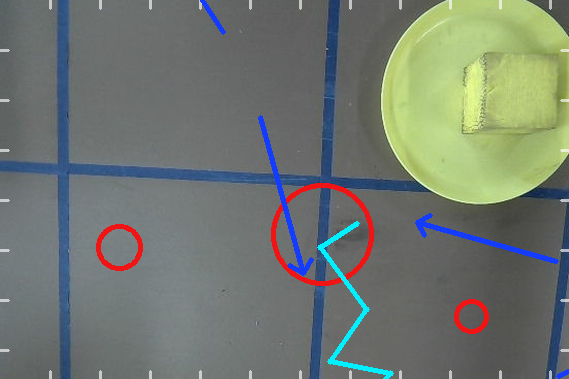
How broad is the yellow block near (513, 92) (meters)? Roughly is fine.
0.08 m
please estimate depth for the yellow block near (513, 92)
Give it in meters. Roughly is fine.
0.39 m
